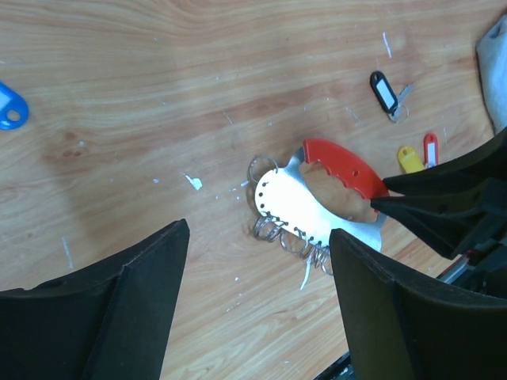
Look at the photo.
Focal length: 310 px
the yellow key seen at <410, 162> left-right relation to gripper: right
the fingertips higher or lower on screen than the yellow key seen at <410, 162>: lower
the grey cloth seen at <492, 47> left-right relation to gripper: right
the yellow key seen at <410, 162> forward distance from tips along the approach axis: 7 inches
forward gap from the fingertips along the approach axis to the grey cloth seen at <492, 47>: 13 inches
